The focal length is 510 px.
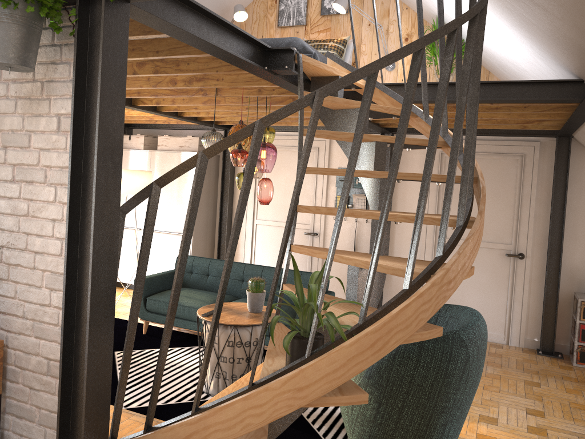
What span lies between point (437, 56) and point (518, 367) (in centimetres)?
327

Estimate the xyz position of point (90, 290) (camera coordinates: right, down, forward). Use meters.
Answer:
(-0.74, 0.34, 1.86)

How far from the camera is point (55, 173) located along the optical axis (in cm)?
205

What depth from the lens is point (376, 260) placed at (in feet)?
6.67

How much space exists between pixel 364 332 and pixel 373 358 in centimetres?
11

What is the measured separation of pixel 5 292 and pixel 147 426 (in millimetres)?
833

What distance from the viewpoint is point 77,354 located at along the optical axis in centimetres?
196

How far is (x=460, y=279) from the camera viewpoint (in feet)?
7.39

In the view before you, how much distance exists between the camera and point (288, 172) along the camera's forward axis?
6807 mm

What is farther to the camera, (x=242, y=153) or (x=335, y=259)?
(x=242, y=153)

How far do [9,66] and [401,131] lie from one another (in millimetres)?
1525

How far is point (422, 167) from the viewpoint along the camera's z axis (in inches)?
241

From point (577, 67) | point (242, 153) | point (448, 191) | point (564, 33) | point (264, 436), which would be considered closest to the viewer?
point (264, 436)

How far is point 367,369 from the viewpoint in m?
3.26

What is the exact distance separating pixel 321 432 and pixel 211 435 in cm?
176

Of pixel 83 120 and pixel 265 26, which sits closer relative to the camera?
pixel 83 120

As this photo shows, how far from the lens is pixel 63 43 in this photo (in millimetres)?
2031

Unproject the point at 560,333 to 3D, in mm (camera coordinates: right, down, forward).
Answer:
(2929, 1482, 5538)

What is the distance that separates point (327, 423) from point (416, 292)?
6.42ft

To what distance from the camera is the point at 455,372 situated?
111 inches

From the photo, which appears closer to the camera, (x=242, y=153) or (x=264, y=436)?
(x=264, y=436)

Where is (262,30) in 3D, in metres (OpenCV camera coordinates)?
(-0.41, -2.29, 6.91)

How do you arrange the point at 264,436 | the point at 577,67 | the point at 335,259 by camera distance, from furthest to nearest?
the point at 577,67
the point at 335,259
the point at 264,436
